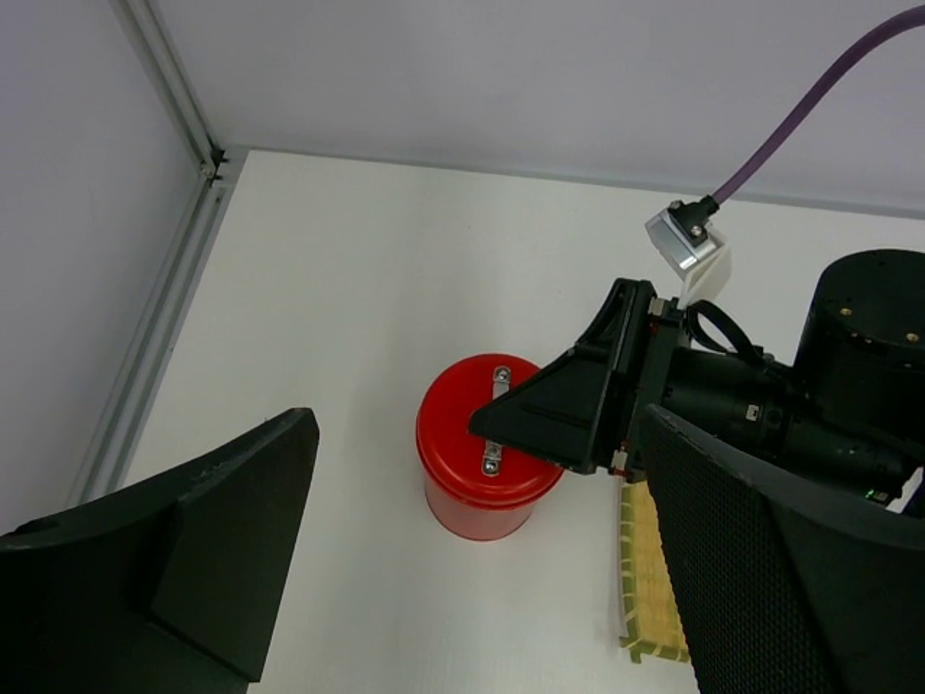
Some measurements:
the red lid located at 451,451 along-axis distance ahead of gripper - 10.6cm
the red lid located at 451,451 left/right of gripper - left
